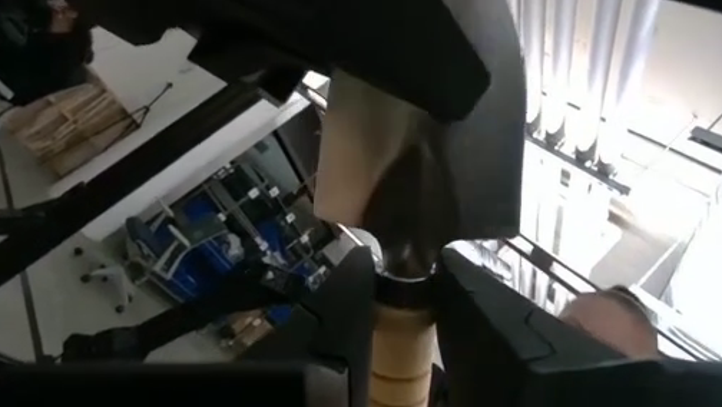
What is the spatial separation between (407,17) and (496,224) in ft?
0.155

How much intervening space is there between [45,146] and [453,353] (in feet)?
14.215

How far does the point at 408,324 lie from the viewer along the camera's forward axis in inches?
3.72

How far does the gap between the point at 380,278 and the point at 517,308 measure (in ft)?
0.104

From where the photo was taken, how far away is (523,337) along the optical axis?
0.064m

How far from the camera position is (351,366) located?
62mm

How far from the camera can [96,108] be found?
3651mm

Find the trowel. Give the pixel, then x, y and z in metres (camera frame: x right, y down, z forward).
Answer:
(400,179), at (0.008, -0.005, 0.097)

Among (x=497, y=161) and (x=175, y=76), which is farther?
(x=175, y=76)

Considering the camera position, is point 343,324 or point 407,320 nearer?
point 343,324

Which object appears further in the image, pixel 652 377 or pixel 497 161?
pixel 497 161

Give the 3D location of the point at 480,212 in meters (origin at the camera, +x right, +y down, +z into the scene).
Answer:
(0.026, 0.002, 0.100)

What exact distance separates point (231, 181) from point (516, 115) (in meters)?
3.976

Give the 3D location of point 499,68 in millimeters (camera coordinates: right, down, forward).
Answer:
(28, -28, 94)

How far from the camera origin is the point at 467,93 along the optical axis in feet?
0.299

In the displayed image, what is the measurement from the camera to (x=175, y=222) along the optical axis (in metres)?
3.828

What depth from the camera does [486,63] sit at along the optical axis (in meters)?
0.093

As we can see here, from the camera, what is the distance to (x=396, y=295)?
95 millimetres
